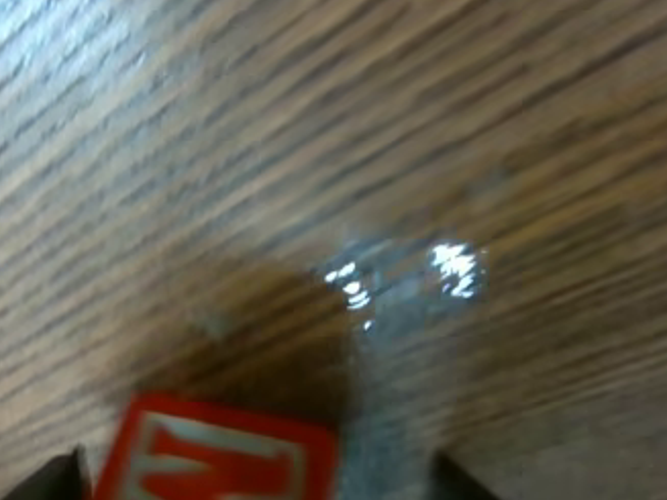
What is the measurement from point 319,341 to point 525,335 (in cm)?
2.5

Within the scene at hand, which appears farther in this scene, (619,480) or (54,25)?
(619,480)

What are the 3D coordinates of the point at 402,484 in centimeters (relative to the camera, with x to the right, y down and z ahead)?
(1.0, 3.5, 10.2)

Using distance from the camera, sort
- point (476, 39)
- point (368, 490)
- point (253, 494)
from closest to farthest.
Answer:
point (476, 39), point (253, 494), point (368, 490)

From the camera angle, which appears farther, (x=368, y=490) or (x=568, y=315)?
(x=368, y=490)

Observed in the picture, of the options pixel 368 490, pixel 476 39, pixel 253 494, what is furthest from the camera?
pixel 368 490

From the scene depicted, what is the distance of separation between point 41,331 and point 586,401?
0.074m

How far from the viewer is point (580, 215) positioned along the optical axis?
7.2 cm

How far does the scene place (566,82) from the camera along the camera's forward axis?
64mm

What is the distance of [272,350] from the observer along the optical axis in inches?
3.46

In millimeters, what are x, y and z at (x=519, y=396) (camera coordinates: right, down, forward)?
(24, 19, 89)

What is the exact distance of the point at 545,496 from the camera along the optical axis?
0.329 feet

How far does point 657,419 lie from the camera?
0.088 meters

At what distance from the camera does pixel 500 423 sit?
9.2 centimetres

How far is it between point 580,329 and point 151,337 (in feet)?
0.177

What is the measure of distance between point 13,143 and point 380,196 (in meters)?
0.042

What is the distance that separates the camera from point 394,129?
68mm

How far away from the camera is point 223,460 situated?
0.280 feet

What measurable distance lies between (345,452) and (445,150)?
2.01 inches

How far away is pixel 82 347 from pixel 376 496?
0.051 m

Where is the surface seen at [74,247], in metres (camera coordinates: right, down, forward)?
(-0.033, 0.000, 0.080)

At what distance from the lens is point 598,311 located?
3.12 inches

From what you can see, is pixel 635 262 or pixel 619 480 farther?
pixel 619 480
